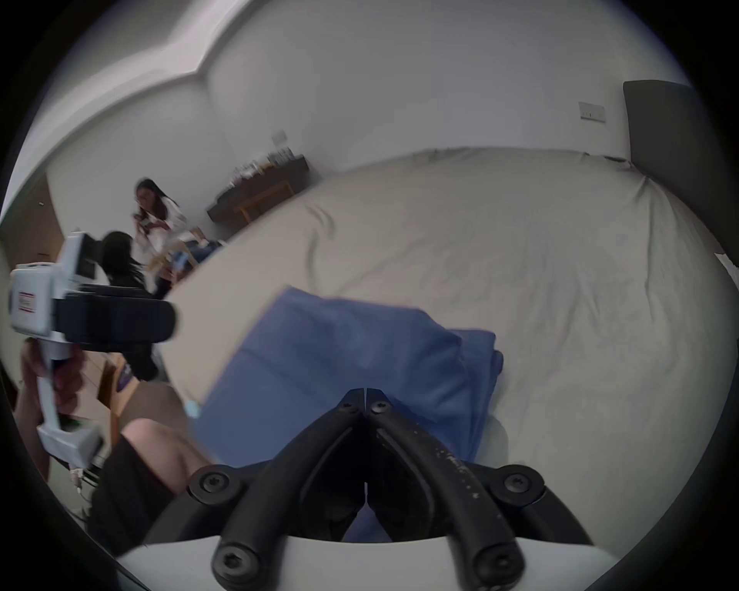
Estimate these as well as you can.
Q: Does point (228, 454) appear closer to the camera than point (256, 119) in this picture?
A: Yes
Q: Could you estimate how far point (243, 462) is from the camera? No need to be exact. Use a full sentence.
A: The camera is separated from point (243, 462) by 13 cm.
Q: Who's closer to the camera, point (491, 429) or point (408, 290)? Use a full sentence.
A: From the camera's viewpoint, the closer of point (491, 429) and point (408, 290) is point (491, 429).
Q: In this photo, does point (519, 291) lie less than 40 cm from the point the shot was taken from?
A: Yes
